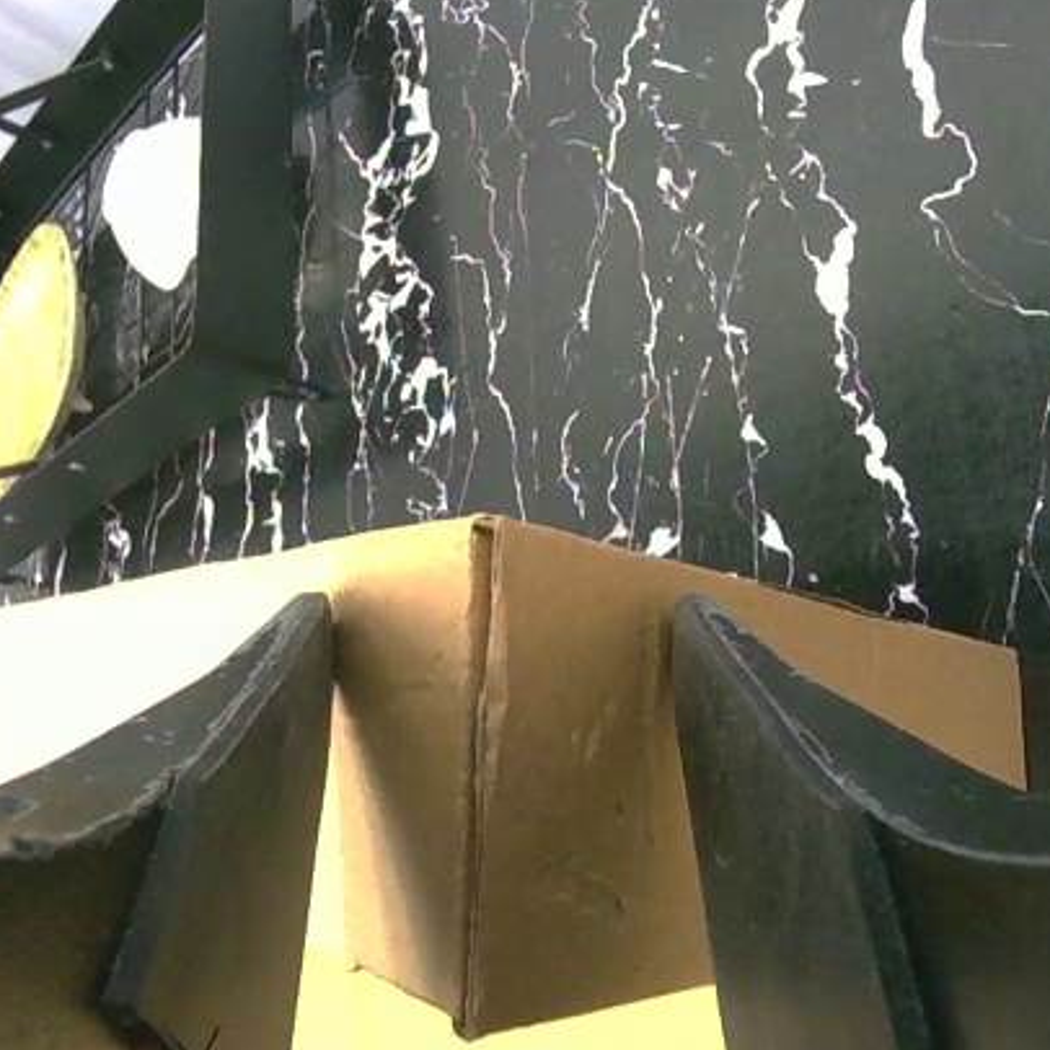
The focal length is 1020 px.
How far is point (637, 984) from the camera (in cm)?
13.6
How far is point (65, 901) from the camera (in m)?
0.059
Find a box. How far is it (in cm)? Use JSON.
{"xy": [505, 872], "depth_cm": 12.2}
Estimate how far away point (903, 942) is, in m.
0.064
